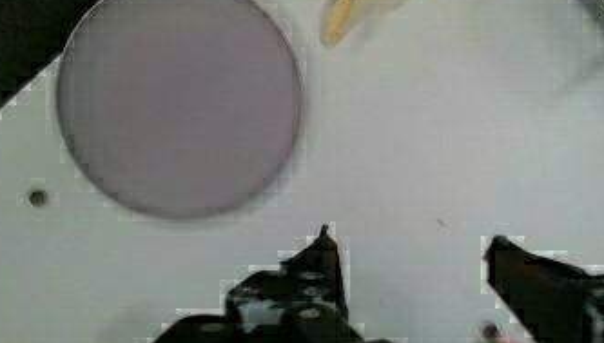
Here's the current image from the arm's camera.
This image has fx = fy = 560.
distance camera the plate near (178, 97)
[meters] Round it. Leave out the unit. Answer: 0.55
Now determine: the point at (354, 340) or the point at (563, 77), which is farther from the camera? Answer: point at (563, 77)
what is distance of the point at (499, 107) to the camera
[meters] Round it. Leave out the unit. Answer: 0.58
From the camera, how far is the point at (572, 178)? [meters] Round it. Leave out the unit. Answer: 0.59
